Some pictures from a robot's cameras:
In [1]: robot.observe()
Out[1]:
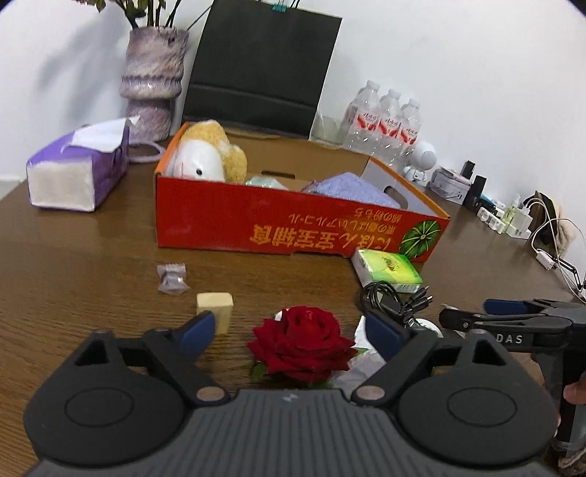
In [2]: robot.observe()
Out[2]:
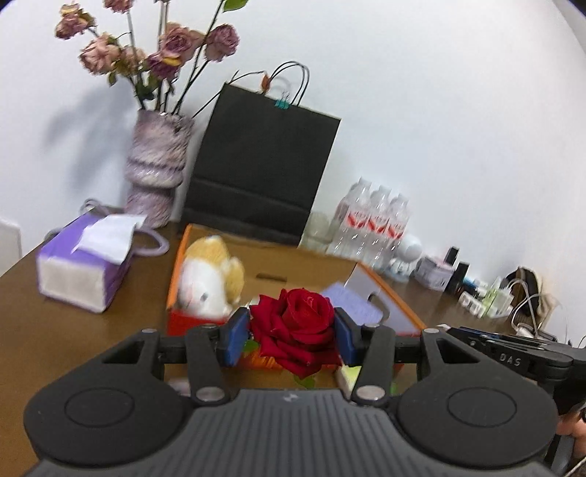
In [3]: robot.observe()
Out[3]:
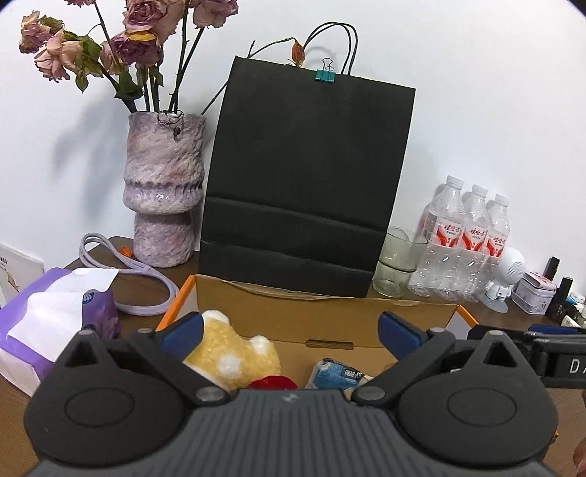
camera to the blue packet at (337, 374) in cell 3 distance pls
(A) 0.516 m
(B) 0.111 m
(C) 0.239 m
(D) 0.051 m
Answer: (C)
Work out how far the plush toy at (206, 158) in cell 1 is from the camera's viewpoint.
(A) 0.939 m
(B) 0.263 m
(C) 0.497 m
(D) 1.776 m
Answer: (B)
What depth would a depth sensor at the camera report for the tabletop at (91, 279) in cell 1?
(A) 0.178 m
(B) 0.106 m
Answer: (A)
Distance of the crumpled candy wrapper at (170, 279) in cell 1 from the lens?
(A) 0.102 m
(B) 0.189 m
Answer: (B)
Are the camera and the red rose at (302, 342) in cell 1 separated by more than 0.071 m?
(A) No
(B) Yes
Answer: (B)
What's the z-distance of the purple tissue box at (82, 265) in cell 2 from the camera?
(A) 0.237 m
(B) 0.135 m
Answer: (A)
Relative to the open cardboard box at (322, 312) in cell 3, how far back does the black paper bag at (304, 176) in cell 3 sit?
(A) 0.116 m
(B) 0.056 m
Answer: (B)
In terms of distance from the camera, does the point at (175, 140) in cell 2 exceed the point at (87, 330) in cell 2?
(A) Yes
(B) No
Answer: (A)
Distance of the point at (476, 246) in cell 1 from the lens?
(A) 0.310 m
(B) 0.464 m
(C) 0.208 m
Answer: (B)
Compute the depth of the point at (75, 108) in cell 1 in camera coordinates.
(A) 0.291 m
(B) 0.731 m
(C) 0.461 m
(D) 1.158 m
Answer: (C)
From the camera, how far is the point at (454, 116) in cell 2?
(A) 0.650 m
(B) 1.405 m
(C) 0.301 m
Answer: (A)
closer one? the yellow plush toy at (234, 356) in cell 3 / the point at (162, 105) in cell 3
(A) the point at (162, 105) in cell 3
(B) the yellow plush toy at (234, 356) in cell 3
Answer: (B)
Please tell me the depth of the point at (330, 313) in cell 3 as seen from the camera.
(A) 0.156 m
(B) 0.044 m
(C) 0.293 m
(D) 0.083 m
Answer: (C)
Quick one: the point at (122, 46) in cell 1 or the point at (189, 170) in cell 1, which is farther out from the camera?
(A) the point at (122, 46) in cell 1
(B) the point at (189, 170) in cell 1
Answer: (A)
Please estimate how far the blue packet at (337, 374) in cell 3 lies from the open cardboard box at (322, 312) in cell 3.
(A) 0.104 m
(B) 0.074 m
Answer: (B)
